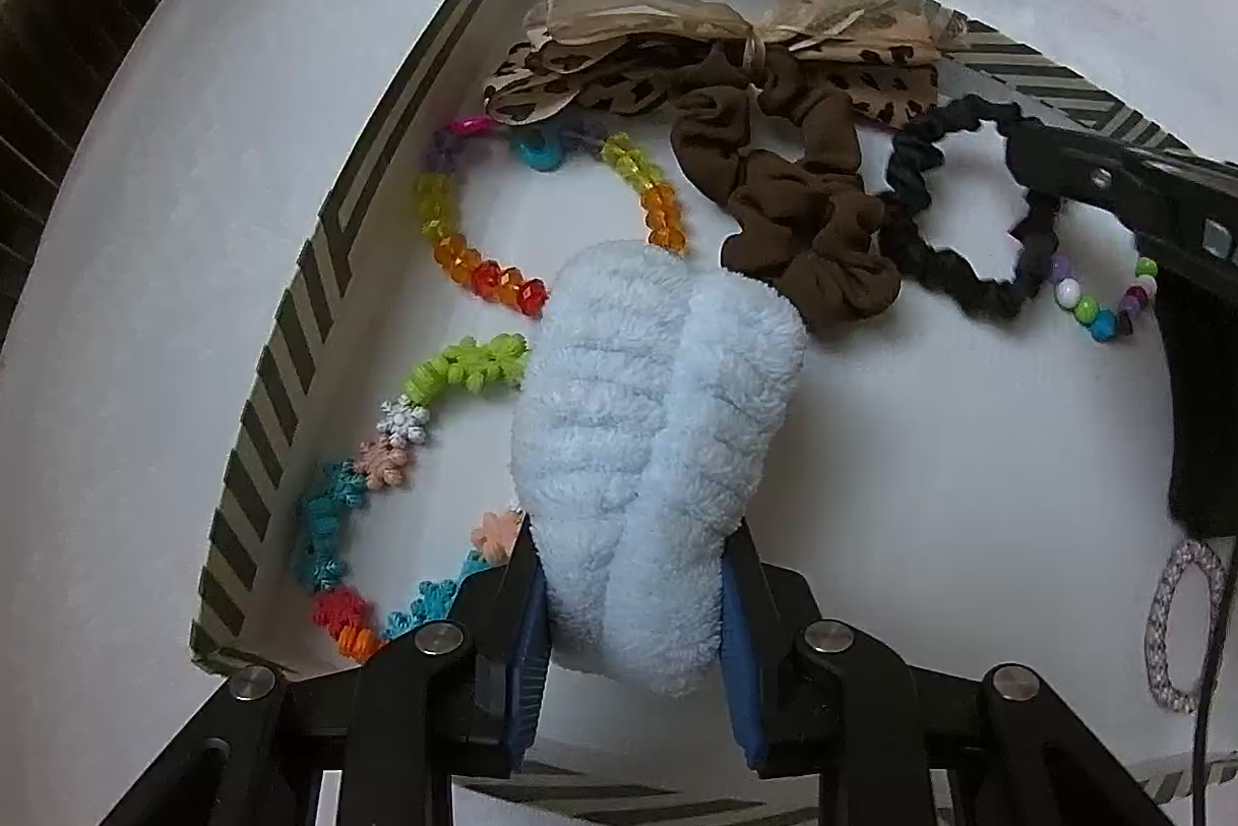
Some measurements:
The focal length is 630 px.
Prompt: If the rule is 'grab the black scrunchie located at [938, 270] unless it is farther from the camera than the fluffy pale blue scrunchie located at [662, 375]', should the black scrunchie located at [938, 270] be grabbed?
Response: no

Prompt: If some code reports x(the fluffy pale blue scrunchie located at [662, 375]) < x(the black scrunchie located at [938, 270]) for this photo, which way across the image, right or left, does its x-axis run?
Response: right

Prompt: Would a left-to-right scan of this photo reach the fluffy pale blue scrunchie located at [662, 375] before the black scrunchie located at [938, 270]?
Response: yes

